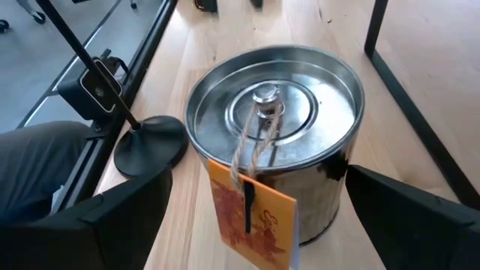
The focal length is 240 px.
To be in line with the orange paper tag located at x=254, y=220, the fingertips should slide 0.005 metres to the left.
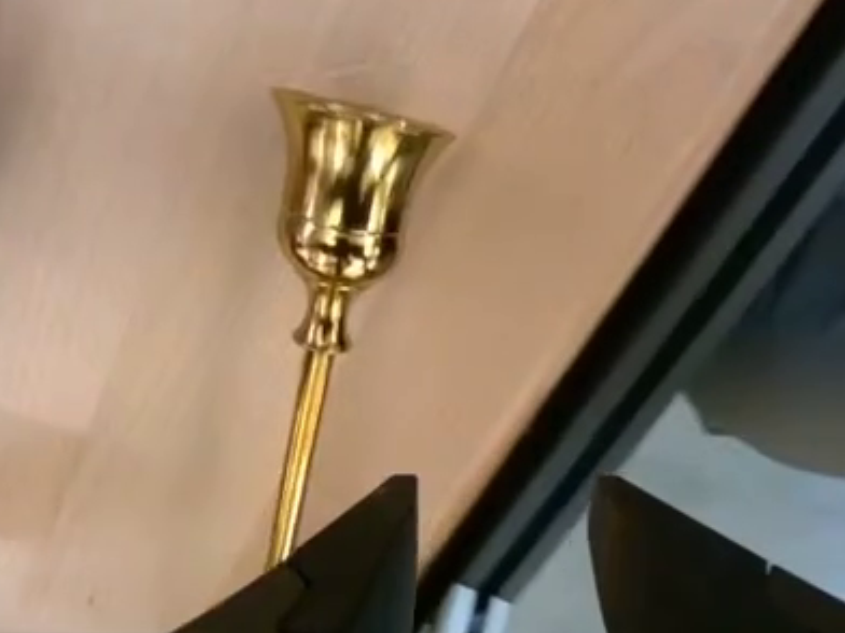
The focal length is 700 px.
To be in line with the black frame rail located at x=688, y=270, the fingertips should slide 0.049 metres to the right.
